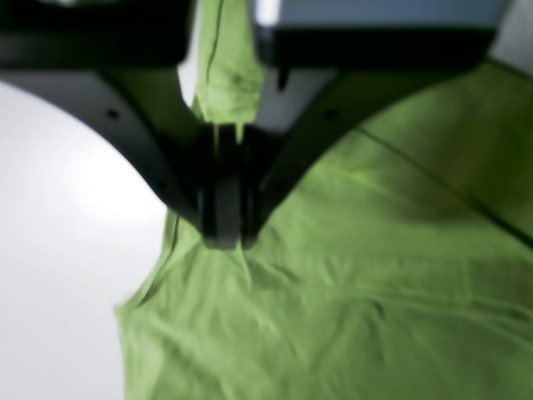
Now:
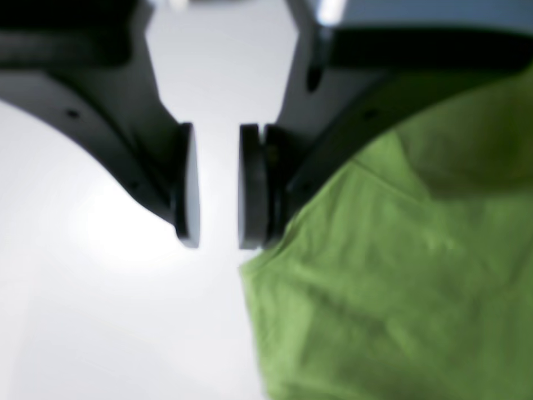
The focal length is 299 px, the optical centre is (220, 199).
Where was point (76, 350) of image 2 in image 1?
[7, 278]
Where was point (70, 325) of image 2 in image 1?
[1, 256]
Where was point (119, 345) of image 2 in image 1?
[42, 274]
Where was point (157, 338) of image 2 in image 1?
[75, 268]
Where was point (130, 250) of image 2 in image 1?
[48, 182]
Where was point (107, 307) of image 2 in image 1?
[31, 239]
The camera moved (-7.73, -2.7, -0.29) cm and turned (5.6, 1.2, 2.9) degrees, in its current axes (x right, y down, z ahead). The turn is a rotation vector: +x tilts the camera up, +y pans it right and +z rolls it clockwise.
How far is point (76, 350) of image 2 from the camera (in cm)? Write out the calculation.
Match in image 1: (7, 278)
Lens distortion: small
Without the rotation = (7, 278) rotated by (-5.6, -1.2, -2.9) degrees = (-5, 323)
Parallax in x = -5 − 76 = -81 px
Pixels from centre = -5 − 220 = -225 px
Depth = (focal length × move right − pixels from centre × move ahead) / parallax = (299 × (-7.73) − (-225) × (-0.29)) / (-81) = (-2311.27 − 65.25) / (-81) = -2376.52 / (-81) = 29.3 cm
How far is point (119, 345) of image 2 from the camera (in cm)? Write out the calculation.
Match in image 1: (42, 274)
Lens distortion: small
Without the rotation = (42, 274) rotated by (-5.6, -1.2, -2.9) degrees = (33, 317)
Parallax in x = 33 − 119 = -86 px
Pixels from centre = 33 − 220 = -187 px
Depth = (focal length × move right − pixels from centre × move ahead) / parallax = (299 × (-7.73) − (-187) × (-0.29)) / (-86) = (-2311.27 − 54.23) / (-86) = -2365.5 / (-86) = 27.5 cm
